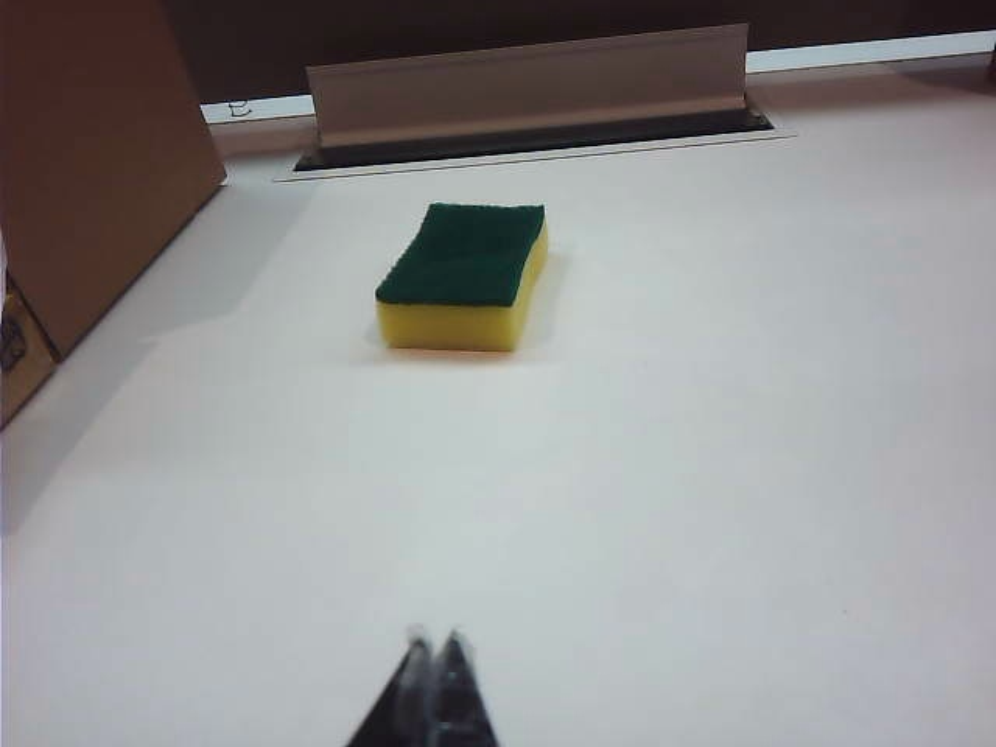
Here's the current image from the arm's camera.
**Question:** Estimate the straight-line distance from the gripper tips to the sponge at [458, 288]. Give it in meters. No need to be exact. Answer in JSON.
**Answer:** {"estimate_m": 0.26}

